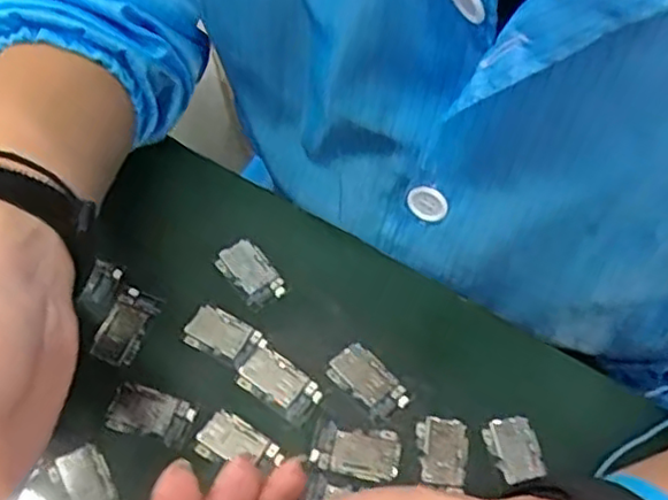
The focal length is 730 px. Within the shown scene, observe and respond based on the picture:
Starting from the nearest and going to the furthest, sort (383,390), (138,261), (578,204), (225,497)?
1. (225,497)
2. (578,204)
3. (383,390)
4. (138,261)

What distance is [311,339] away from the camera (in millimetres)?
350

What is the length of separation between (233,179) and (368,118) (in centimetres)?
9.1

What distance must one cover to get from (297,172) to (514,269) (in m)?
0.136

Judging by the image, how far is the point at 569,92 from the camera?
270 millimetres

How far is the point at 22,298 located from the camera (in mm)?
235

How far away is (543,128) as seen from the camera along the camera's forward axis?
0.939 ft

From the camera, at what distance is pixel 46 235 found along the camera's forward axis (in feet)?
0.887

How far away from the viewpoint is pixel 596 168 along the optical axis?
0.283m

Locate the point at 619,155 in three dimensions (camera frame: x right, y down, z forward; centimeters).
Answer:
(10.7, -3.5, 27.4)

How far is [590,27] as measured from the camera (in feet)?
0.752

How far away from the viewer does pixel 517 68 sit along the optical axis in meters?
0.252

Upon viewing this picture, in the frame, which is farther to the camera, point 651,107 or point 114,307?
point 114,307

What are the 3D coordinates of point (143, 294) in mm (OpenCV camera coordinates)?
(-94, 22, 364)

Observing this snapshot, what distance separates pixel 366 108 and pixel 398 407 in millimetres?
137

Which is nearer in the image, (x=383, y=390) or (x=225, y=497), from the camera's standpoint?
(x=225, y=497)

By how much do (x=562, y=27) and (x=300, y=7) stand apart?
137 millimetres

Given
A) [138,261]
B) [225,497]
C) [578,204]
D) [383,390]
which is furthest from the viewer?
[138,261]

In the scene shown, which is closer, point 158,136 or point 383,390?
point 383,390

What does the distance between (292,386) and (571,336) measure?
0.153 metres

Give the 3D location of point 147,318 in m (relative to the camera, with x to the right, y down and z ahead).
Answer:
(-0.091, 0.034, 0.358)

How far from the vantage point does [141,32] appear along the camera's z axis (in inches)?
14.04

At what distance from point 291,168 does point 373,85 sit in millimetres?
107
